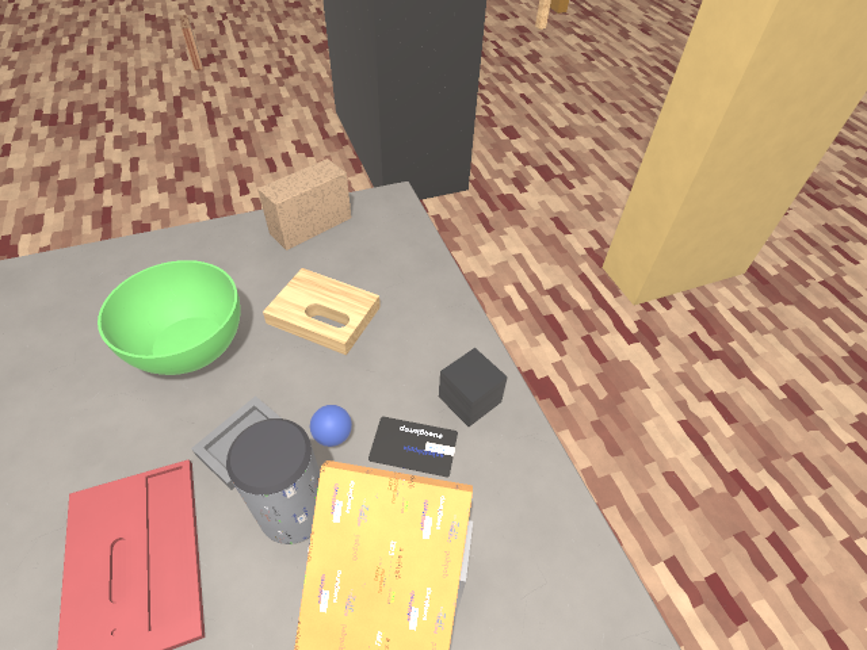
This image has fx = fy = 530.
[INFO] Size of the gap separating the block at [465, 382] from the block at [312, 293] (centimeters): 12
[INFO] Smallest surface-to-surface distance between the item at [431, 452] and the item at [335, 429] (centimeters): 3
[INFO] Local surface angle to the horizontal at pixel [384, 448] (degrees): 0
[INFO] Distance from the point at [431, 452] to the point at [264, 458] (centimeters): 19
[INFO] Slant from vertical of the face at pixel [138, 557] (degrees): 90
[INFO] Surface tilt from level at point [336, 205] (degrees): 90
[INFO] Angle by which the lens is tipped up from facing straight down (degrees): 40
